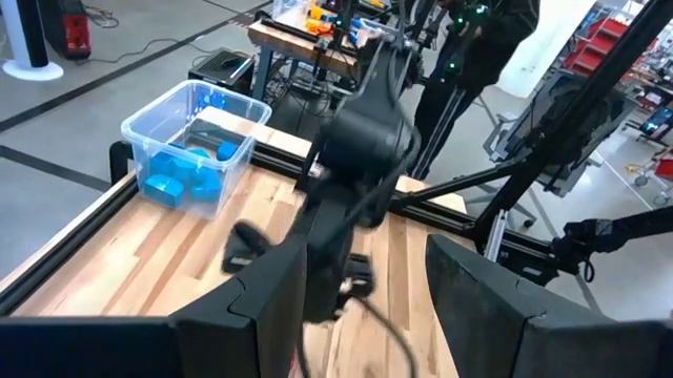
| the blue block at [162, 188] width (real) | 7.2 centimeters |
| camera-to-blue block at [162, 188] distance | 59.9 centimeters |
